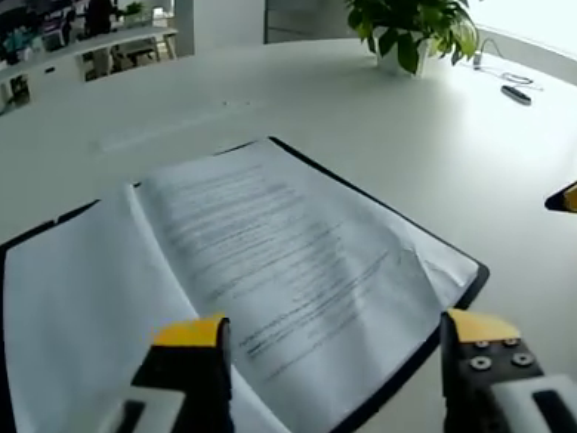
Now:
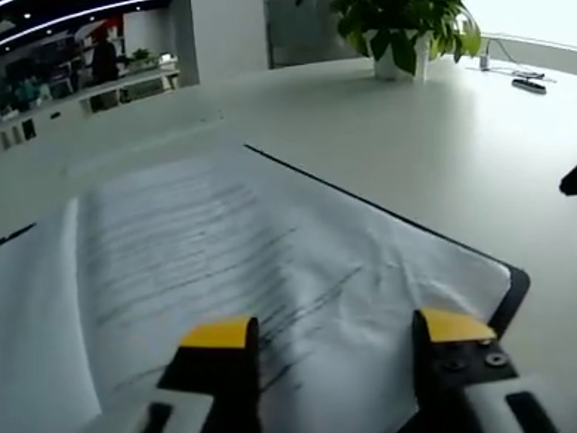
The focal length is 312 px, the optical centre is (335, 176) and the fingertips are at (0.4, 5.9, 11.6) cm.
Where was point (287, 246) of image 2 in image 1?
[337, 238]
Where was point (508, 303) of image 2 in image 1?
[475, 288]
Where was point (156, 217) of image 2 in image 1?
[222, 209]
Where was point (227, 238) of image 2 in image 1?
[287, 230]
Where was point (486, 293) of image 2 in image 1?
[463, 281]
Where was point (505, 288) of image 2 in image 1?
[472, 279]
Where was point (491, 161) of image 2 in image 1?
[480, 170]
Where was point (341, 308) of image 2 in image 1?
[372, 294]
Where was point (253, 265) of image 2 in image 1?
[309, 252]
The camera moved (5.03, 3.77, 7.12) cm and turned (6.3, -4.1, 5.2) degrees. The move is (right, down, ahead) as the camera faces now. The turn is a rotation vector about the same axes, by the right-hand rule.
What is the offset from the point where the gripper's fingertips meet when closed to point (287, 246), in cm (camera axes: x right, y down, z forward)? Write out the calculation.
In image 1: (337, 238)
Lens distortion: small
Corrected for the turn = (337, 238) rotated by (-6.3, 4.1, -5.2) degrees = (367, 273)
Parallax in x = 367 − 287 = 80 px
Pixels from centre = 367 − 335 = 32 px
Depth = (focal length × move right − pixels from centre × move ahead) ÷ parallax = (312 × 5.03 − 32 × 7.12) ÷ 80 = (1569.36 − 227.84) ÷ 80 = 1341.52 ÷ 80 = 16.8 cm
Right of the camera = (x − centre x) × depth ÷ focal length = (287 − 335) × 16.8 ÷ 312 = -2.6 cm
Down from the camera = (y − centre y) × depth ÷ focal length = (246 − 176) × 16.8 ÷ 312 = 3.8 cm
From the fingertips = (right, down, depth) − fingertips = (-2.6, 3.8, 16.8) − (0.4, 5.9, 11.6) = (-3.0, -2.1, 5.2) cm
If I closed now, would that point be between the fingertips? no
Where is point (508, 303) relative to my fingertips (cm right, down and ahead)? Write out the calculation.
In image 1: (475, 288)
Lens distortion: too large to triangulate
Depth ≈ 12.8 cm
Right of the camera ≈ 8.6 cm
Down from the camera ≈ 6.3 cm
From the fingertips = (right, down, depth) − fingertips = (8.6, 6.3, 12.8) − (0.4, 5.9, 11.6) = (8.2, 0.4, 1.2) cm
If I closed now, would that point be between the fingertips? no
